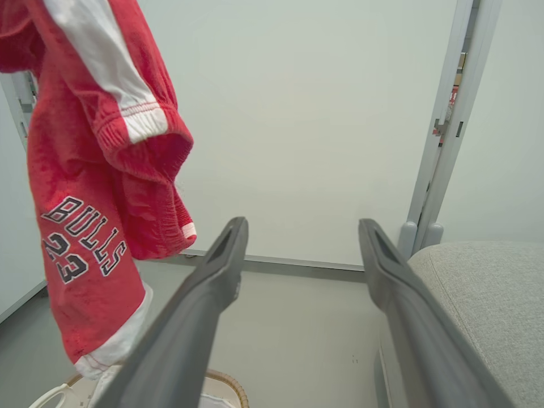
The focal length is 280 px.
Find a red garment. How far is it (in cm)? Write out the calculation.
Location: (95, 186)
Edge pixels: (30, 189), (190, 133)
Size in the image = sqrt((190 - 30)^2 + (189 - 133)^2) = 170 px
Physical size: about 10.8 cm
Depth = focal length * physical size / size in the image = 280 * 10.8 / 170 = 17.8 cm
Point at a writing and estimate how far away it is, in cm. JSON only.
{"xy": [81, 238], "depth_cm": 19.1}
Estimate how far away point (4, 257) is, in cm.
59.8
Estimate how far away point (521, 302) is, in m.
0.326
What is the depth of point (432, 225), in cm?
72.7
